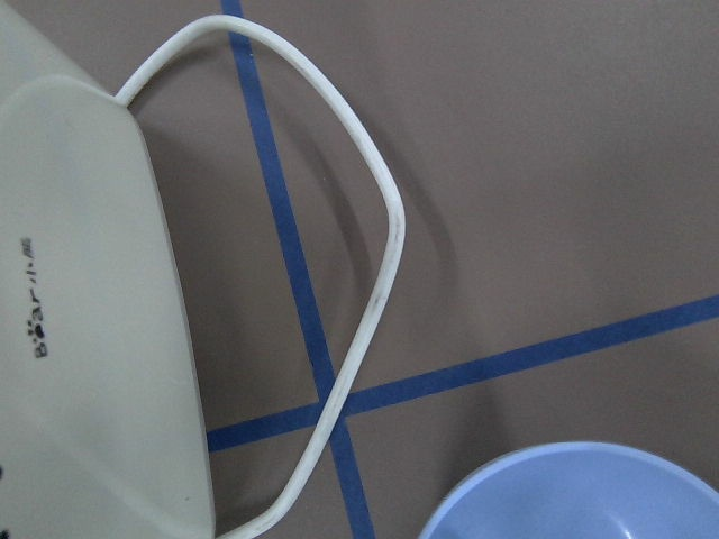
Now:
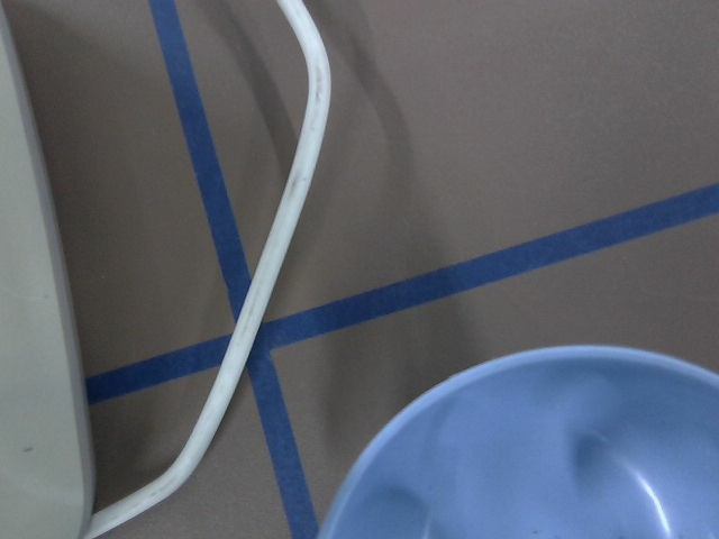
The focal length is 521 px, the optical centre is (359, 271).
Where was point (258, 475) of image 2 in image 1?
[334, 514]
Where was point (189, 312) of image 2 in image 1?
[281, 385]
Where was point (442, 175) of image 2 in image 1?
[480, 287]
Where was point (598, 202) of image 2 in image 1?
[597, 314]
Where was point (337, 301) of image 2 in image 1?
[398, 381]
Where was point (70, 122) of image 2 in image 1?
[187, 230]
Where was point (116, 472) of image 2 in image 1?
[221, 509]
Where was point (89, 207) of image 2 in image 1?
[203, 298]
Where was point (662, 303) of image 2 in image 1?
[642, 393]
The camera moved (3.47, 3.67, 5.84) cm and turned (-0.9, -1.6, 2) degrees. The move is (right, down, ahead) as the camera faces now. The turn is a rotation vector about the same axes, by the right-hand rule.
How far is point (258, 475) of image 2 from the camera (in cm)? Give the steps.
Same point in image 1: (334, 514)
Lens distortion: small
Without the rotation = (334, 514) rotated by (0.9, 1.6, -2) degrees = (357, 504)
Parallax in x = 357 - 258 = 99 px
Pixels from centre = 357 - 359 = -2 px
Depth = (focal length * move right - pixels from centre * move ahead) / parallax = (521 * 3.47 - (-2) * 5.84) / 99 = (1807.87 - (-11.68)) / 99 = 1819.55 / 99 = 18.4 cm
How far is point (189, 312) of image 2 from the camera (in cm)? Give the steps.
Same point in image 1: (281, 385)
Lens distortion: small
Without the rotation = (281, 385) rotated by (0.9, 1.6, -2) degrees = (300, 378)
Parallax in x = 300 - 189 = 111 px
Pixels from centre = 300 - 359 = -59 px
Depth = (focal length * move right - pixels from centre * move ahead) / parallax = (521 * 3.47 - (-59) * 5.84) / 111 = (1807.87 - (-344.56)) / 111 = 2152.43 / 111 = 19.4 cm
